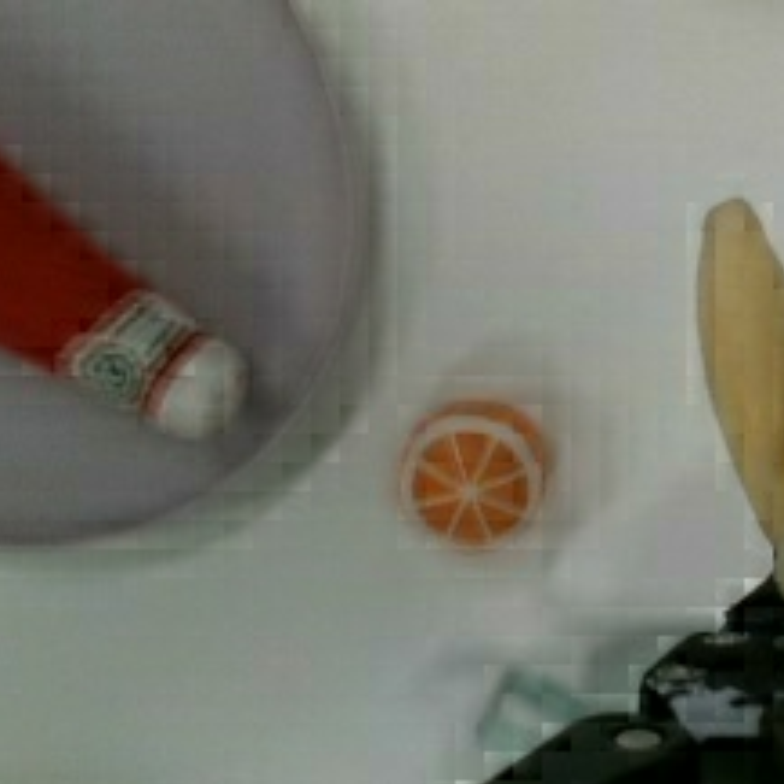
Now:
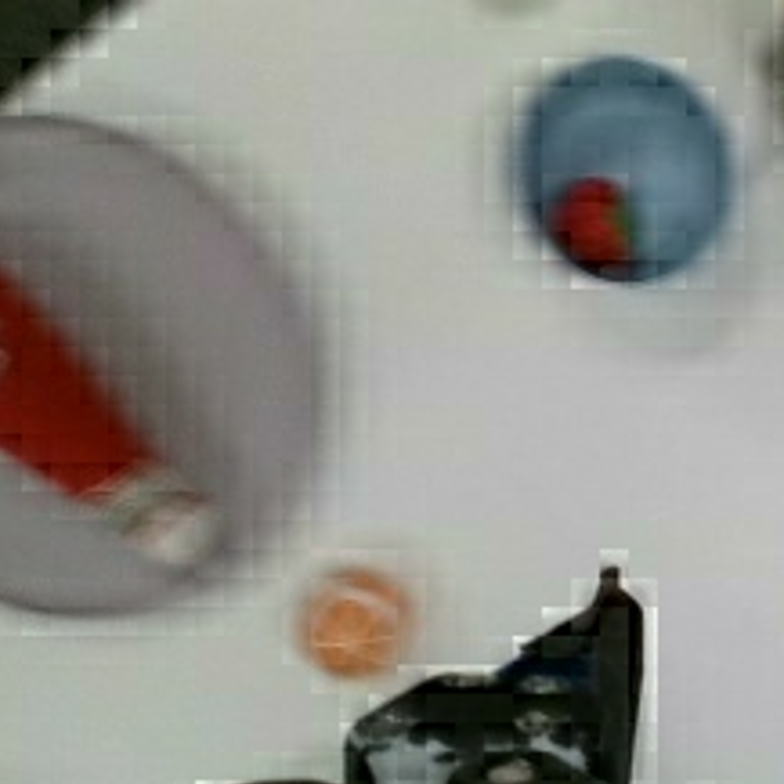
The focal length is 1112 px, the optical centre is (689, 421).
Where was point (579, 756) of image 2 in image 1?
on the gripper
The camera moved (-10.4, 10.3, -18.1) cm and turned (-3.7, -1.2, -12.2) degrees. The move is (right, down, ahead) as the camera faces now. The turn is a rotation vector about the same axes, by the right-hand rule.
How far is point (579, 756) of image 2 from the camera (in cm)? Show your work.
In image 1: it moves with the camera, so can't triangulate
Estimated depth ≈ 11.0 cm
